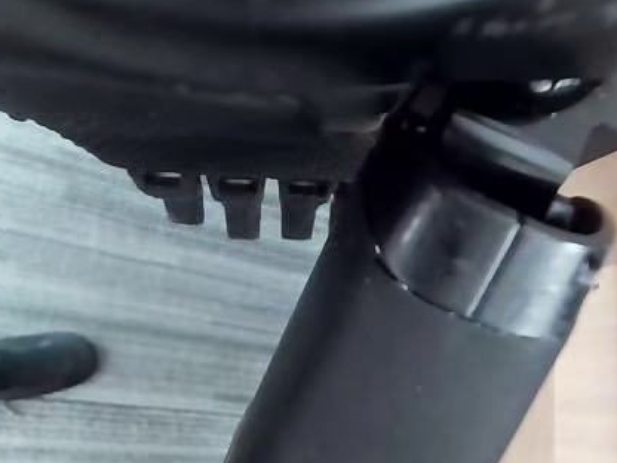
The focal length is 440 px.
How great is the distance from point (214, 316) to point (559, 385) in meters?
0.590

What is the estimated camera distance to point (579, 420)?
67.3cm

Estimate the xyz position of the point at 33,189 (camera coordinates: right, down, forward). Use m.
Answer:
(-0.333, -0.049, 0.550)

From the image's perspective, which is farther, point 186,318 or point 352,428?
point 186,318

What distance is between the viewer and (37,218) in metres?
0.542

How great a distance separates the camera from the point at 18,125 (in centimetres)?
56.5

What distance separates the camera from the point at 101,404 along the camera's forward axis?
1.665 feet

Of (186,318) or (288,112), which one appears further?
(186,318)

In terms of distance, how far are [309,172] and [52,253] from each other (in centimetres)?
54.8

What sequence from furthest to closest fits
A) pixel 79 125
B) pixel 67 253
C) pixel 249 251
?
pixel 249 251 > pixel 67 253 > pixel 79 125

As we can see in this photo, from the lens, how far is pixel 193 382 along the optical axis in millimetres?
558

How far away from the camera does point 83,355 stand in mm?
507

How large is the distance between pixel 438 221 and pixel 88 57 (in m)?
0.039

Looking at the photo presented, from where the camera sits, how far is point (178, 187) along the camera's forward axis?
0.394 ft

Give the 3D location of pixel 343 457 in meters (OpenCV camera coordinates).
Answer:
(0.004, 0.028, 0.051)

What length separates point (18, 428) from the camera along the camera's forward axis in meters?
0.467

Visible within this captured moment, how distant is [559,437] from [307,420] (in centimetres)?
82.5

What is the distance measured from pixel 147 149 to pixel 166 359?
1.744ft

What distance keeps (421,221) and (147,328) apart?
1.859 ft

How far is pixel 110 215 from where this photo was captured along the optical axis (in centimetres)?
57.8

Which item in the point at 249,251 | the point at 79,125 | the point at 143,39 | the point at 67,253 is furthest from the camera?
the point at 249,251

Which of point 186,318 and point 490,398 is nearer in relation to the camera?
point 490,398

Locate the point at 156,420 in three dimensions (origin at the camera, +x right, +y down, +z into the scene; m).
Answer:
(-0.192, 0.236, 0.526)
